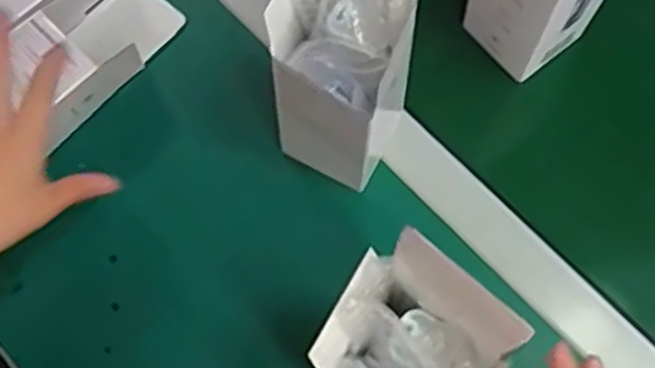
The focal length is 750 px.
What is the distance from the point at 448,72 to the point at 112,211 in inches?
14.89

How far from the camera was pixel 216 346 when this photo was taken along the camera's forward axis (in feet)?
1.878

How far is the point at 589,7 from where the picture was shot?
1.802 ft

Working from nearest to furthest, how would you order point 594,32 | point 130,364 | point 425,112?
point 130,364 → point 594,32 → point 425,112

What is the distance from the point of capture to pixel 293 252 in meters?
0.584

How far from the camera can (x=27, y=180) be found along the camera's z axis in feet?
1.524

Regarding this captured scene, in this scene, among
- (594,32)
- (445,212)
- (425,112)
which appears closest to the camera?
(445,212)

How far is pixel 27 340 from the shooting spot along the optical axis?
0.555 metres

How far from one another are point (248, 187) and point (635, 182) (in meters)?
0.449

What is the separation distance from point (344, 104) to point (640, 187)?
1.571ft

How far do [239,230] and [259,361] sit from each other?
0.100 metres

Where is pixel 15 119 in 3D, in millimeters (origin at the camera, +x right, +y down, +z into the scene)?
(-189, -39, 458)

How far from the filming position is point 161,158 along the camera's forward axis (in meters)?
0.585

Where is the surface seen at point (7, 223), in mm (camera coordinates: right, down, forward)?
(-190, 23, 456)

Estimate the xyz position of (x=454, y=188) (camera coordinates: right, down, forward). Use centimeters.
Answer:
(10.4, 0.3, 61.2)

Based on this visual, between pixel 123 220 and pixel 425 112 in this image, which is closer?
pixel 123 220

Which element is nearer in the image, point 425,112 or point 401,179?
point 401,179

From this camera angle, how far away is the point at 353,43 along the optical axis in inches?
16.93

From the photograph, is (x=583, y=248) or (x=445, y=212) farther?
(x=583, y=248)

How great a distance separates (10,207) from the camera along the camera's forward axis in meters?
0.458

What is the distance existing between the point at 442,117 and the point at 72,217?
0.402 metres

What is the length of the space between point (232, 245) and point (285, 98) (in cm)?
12.6

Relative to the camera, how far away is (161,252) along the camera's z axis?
566 mm
